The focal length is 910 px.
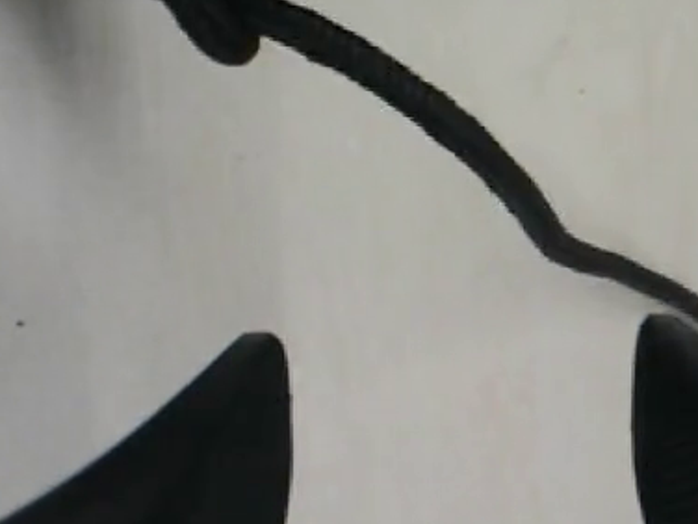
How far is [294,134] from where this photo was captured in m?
0.229

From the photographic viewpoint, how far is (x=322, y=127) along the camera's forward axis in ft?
0.761

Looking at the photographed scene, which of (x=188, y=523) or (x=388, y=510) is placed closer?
(x=188, y=523)

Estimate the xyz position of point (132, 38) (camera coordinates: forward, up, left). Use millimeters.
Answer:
(208, 51, 49)

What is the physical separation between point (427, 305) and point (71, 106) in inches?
4.17

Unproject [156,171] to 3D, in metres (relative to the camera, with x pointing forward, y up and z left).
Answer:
(0.213, 0.021, 0.044)

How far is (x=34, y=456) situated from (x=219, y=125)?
82 mm

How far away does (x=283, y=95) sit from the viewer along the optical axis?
0.226 meters

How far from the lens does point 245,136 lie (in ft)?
0.730

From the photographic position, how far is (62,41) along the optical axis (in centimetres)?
20.1

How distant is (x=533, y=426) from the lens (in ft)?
0.903

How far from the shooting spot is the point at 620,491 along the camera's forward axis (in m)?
0.296

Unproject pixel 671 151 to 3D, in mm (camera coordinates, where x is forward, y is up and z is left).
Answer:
(293, 36, -106)

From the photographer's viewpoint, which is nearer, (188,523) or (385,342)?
(188,523)

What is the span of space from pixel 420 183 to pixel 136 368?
0.285 ft

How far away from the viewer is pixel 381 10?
0.779ft

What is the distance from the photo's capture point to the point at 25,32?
0.198 meters

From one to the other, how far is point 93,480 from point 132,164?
0.444ft

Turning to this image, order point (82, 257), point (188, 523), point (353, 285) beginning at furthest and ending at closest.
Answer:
1. point (353, 285)
2. point (82, 257)
3. point (188, 523)

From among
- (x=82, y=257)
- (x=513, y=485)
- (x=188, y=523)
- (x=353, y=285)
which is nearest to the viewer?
(x=188, y=523)

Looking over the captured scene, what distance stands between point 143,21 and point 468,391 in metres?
0.133

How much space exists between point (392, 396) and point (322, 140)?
0.072 meters

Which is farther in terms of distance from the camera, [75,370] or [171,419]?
[75,370]
